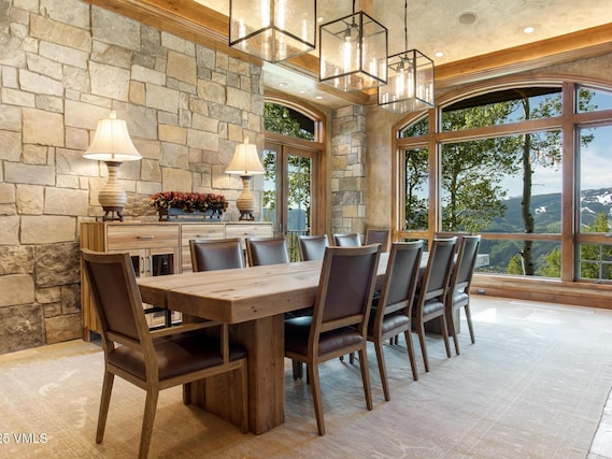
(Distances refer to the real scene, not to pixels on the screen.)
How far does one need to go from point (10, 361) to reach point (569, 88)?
6363mm

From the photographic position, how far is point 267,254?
3415 millimetres

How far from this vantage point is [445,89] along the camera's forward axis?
6.19 m

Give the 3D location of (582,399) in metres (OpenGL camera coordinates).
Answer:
(1.58, -0.97, -2.42)

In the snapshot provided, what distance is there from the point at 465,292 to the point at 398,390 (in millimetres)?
1417

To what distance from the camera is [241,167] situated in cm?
462

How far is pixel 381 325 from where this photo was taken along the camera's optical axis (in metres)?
2.46

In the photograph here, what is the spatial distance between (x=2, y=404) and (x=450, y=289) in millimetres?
3013

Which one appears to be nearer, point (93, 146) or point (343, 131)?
point (93, 146)

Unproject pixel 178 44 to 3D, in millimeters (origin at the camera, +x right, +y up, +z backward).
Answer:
(-1305, 1887, -4389)

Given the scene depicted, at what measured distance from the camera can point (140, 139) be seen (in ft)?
13.6

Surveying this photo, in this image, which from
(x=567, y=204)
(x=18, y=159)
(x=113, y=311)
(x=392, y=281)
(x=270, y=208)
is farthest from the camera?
(x=270, y=208)

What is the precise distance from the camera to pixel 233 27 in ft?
8.54

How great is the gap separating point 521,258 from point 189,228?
14.3 feet

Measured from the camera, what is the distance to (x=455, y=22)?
4.98m

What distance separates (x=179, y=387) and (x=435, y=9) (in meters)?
4.61

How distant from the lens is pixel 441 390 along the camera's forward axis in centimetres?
256

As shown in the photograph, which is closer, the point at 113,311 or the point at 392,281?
the point at 113,311

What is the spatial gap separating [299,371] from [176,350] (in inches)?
41.2

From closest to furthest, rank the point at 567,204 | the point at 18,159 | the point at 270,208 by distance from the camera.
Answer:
1. the point at 18,159
2. the point at 567,204
3. the point at 270,208

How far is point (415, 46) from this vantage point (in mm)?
5595

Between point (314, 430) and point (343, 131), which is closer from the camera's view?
point (314, 430)

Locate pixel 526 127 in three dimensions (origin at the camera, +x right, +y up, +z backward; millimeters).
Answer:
(2887, 1337, -5544)
